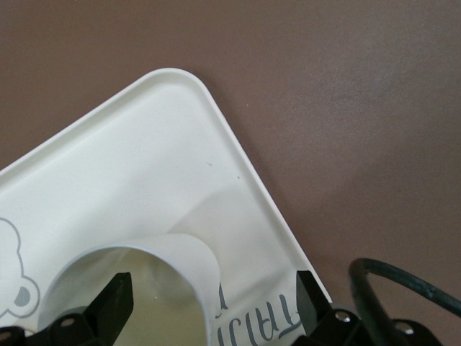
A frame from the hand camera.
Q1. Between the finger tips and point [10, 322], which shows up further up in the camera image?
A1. the finger tips

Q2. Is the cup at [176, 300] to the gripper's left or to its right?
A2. left

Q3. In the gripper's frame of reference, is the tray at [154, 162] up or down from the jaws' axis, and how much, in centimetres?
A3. up 6 cm

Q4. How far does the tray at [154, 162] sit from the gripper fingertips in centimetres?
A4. 9 cm

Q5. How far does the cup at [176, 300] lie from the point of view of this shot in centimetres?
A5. 19 cm

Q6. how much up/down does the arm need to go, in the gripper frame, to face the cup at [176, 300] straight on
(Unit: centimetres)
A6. down 3 cm

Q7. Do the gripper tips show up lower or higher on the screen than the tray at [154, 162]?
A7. lower

